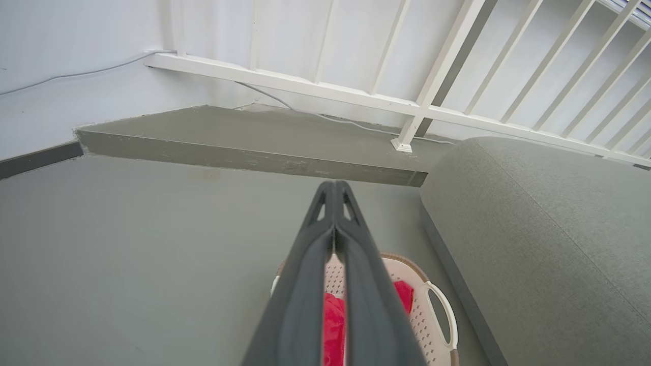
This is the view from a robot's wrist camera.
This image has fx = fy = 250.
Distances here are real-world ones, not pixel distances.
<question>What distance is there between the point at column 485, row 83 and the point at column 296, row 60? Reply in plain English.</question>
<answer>Straight-line distance, the point at column 485, row 83 to the point at column 296, row 60: 66.6 centimetres.</answer>
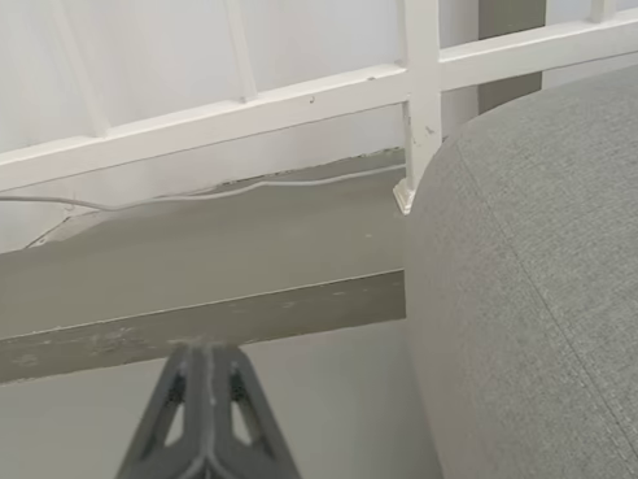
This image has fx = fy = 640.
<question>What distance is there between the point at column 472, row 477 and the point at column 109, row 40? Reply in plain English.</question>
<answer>Straight-line distance, the point at column 472, row 477 to the point at column 109, row 40: 81.8 centimetres.</answer>
